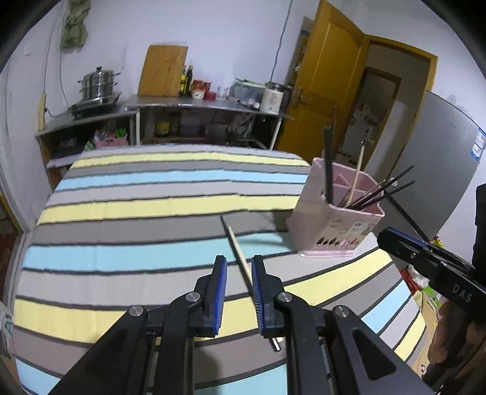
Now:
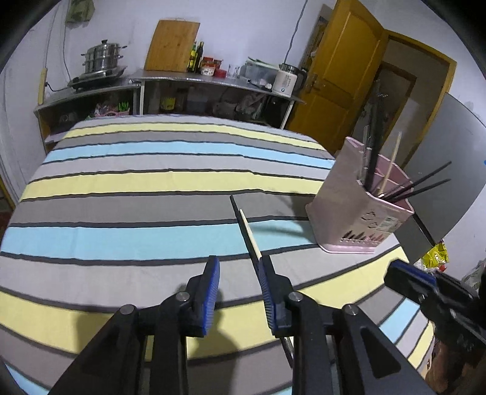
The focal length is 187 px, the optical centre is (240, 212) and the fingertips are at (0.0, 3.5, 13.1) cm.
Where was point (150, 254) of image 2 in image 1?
[158, 264]
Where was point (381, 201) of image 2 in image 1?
[344, 211]
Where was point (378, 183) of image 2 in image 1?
[346, 193]
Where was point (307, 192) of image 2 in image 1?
[287, 207]
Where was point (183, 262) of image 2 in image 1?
[185, 269]
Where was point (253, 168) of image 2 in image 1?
[240, 191]
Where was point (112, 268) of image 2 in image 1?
[128, 277]
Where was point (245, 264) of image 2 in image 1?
[233, 269]
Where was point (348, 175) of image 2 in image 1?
[316, 190]
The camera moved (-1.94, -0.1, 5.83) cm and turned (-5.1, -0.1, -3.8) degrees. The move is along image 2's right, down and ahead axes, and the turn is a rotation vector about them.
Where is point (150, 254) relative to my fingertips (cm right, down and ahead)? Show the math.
Same point in image 1: (158, 264)
Lens distortion: too large to triangulate
Depth ≈ 18.1 cm
Right of the camera ≈ -9.7 cm
Down from the camera ≈ 4.5 cm
Offset = (right, down, depth) - fingertips = (-9.7, 4.5, 18.1) - (0.0, 3.5, 13.1) = (-9.7, 1.0, 5.0) cm
Between the fingers? no
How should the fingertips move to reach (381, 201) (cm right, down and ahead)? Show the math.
Same point in image 1: (344, 211)
Lens distortion: too large to triangulate
Depth ≈ 17.9 cm
Right of the camera ≈ 17.0 cm
Down from the camera ≈ -1.3 cm
Offset = (right, down, depth) - fingertips = (17.0, -1.3, 17.9) - (0.0, 3.5, 13.1) = (17.0, -4.8, 4.8) cm
Between the fingers? no
